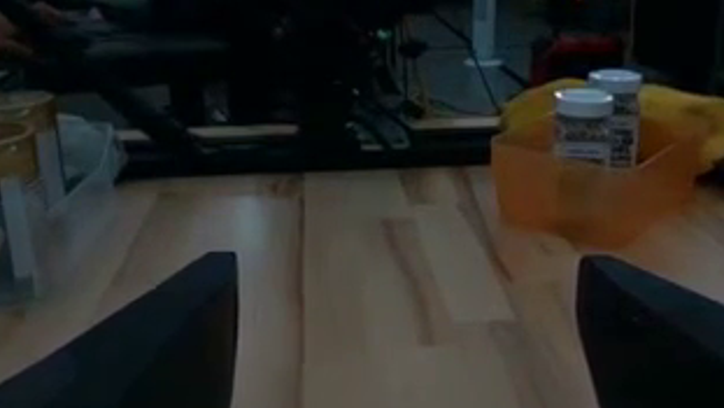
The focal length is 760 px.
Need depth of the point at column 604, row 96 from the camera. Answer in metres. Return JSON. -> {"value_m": 0.585}
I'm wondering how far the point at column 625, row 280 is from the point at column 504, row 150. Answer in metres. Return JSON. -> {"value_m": 0.544}
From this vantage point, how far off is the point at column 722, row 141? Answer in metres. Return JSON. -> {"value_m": 0.710}
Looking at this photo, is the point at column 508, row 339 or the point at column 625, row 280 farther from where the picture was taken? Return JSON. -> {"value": "point at column 508, row 339"}
